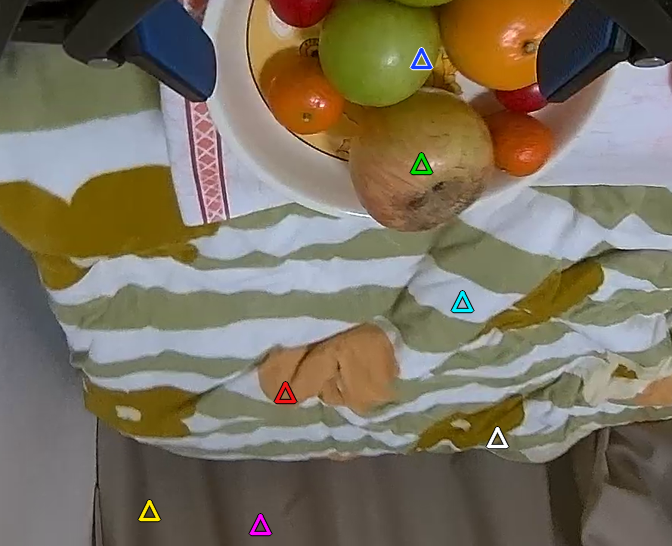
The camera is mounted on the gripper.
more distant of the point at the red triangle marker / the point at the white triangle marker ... point at the white triangle marker
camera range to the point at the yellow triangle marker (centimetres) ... 123.2
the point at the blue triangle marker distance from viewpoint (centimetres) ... 22.0
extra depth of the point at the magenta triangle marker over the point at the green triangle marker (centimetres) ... 100.1
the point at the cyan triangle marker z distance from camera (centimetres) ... 70.8
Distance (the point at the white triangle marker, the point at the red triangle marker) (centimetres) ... 52.5
